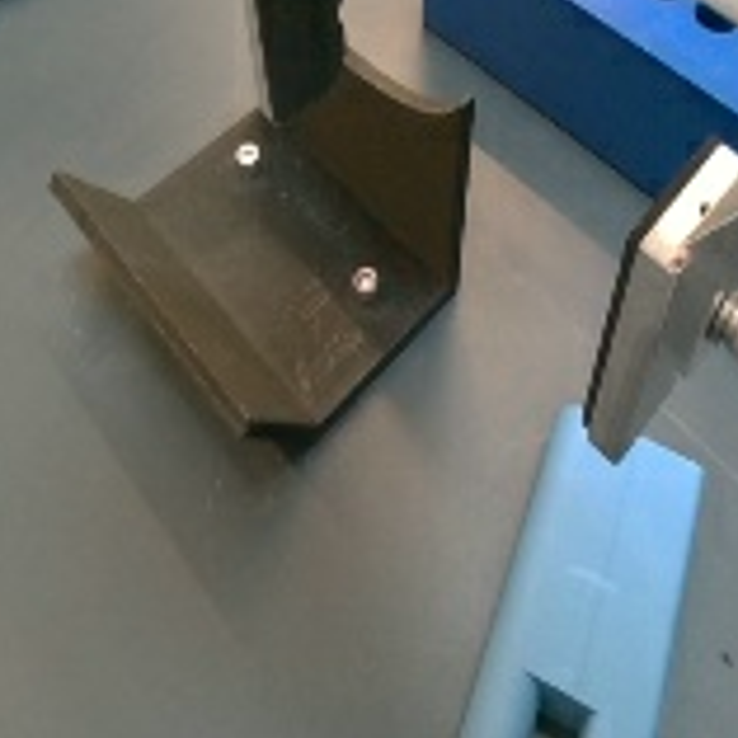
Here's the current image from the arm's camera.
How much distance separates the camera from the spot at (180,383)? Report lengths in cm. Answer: Around 28.6 centimetres.
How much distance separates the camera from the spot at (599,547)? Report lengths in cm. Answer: Around 22.9 centimetres.
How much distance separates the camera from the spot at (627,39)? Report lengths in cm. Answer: Around 29.6 centimetres.
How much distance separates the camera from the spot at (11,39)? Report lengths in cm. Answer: Around 38.1 centimetres.
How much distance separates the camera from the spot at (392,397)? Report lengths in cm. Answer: Around 28.0 centimetres.
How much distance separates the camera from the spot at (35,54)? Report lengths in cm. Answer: Around 37.5 centimetres.
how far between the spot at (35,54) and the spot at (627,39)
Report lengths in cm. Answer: Around 28.6 centimetres.
